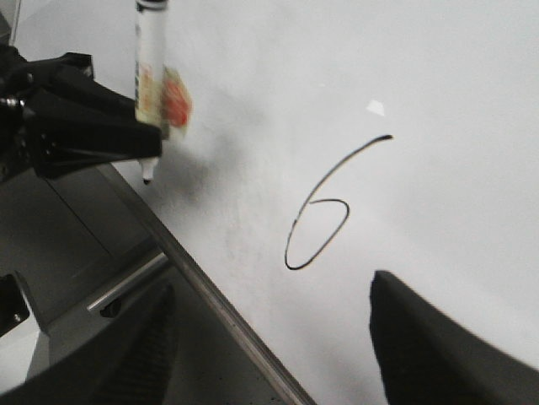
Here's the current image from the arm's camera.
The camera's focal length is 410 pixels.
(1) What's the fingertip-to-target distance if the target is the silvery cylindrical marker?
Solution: Close to 17.4 cm.
